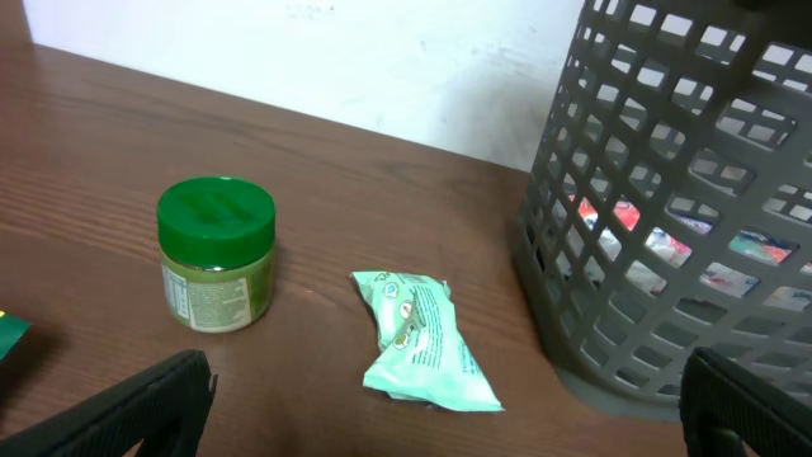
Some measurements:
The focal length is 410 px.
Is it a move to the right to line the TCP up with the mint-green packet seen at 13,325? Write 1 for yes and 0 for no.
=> 0
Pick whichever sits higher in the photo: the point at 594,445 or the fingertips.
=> In the photo, the fingertips appear higher than the point at 594,445.
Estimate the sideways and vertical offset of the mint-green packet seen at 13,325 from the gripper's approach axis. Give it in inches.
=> You'd move 7.5 inches left and 2.2 inches down.
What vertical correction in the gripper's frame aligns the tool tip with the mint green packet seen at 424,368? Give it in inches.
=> Go 4.2 inches down.
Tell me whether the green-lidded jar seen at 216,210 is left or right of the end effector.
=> Should be left.
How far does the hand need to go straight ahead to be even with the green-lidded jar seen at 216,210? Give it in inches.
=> Still 6.0 inches.
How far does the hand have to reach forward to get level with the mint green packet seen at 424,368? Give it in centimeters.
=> Around 10.9 centimeters to go.
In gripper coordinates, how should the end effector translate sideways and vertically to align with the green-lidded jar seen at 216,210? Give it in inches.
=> You'd move 4.5 inches left and 1.0 inches down.
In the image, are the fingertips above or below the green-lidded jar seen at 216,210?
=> In the image, the fingertips are below the green-lidded jar seen at 216,210.
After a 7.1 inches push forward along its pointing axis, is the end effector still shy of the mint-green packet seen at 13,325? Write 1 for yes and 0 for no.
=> 0
